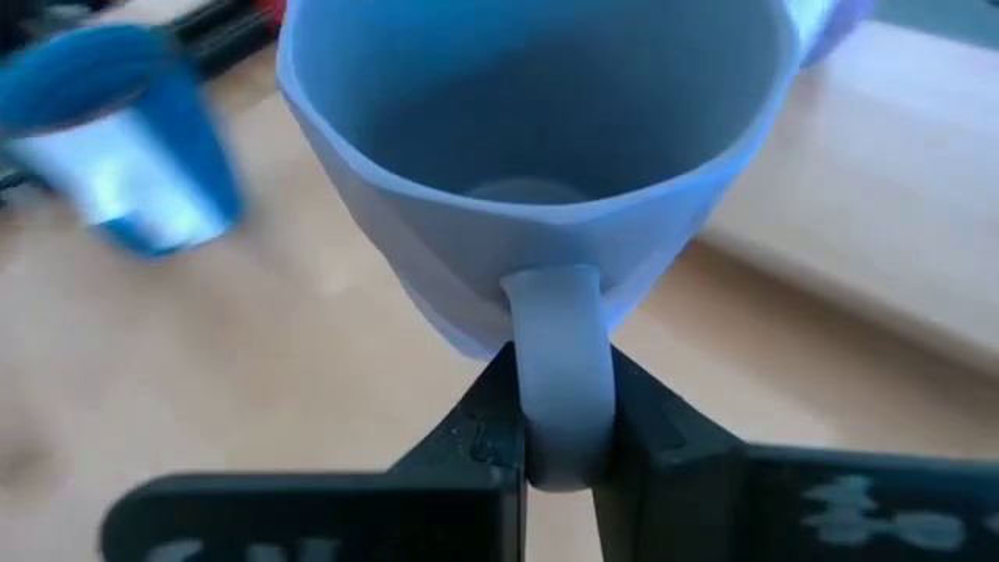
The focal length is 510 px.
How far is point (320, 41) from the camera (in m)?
0.10
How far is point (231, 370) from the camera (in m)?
0.26
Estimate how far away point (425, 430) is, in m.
0.24
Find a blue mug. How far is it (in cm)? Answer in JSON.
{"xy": [105, 119], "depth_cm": 21.8}
